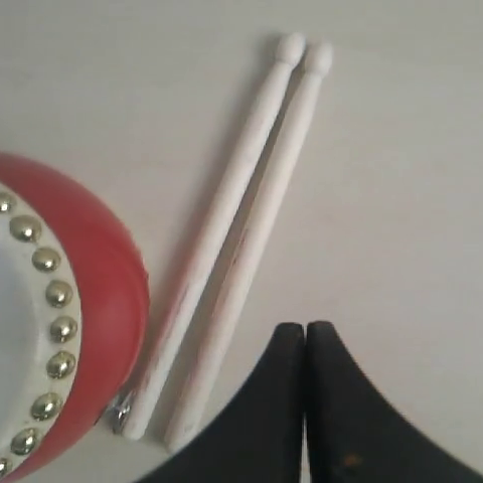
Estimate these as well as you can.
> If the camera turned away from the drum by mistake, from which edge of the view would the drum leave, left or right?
left
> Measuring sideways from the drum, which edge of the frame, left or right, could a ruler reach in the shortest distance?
left
